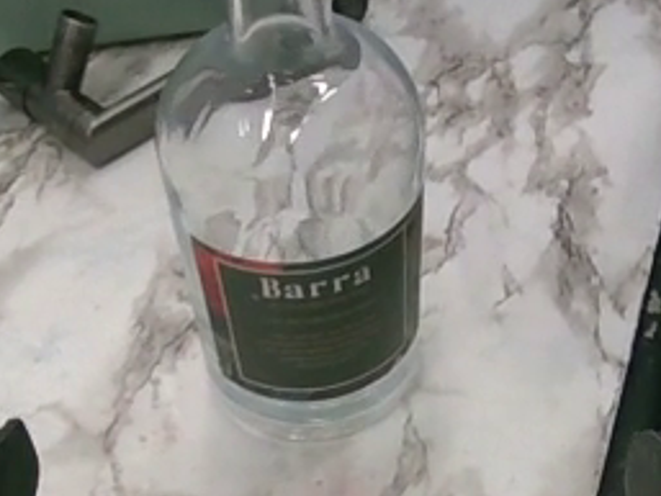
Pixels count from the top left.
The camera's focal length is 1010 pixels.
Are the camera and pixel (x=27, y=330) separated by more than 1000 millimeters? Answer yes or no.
no
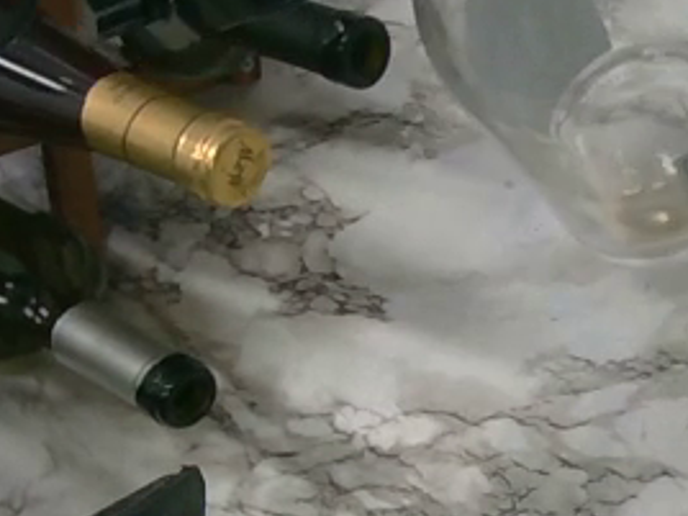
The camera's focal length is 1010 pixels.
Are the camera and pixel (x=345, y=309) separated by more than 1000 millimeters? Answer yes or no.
no
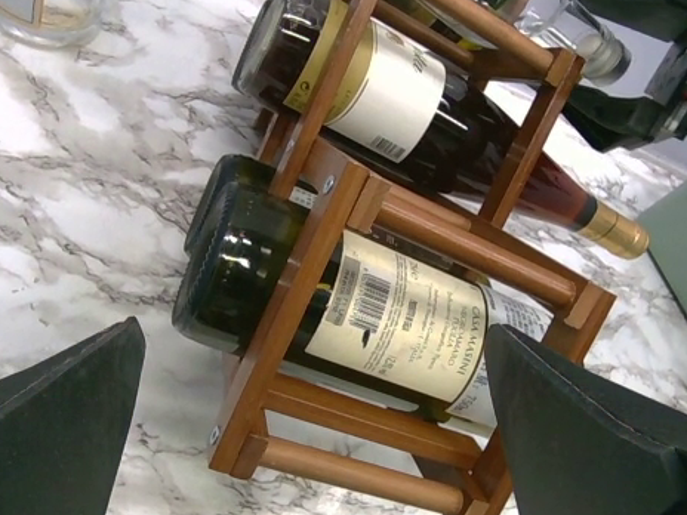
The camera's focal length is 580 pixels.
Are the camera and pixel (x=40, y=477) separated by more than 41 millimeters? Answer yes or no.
yes
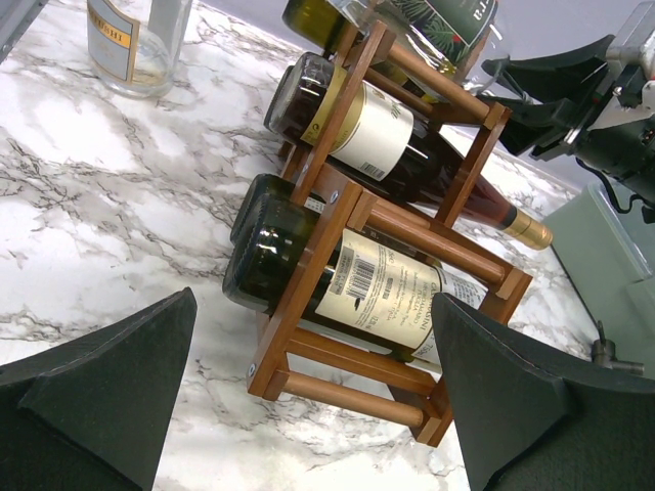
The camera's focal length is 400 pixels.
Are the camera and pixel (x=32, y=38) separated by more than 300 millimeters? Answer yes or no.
yes
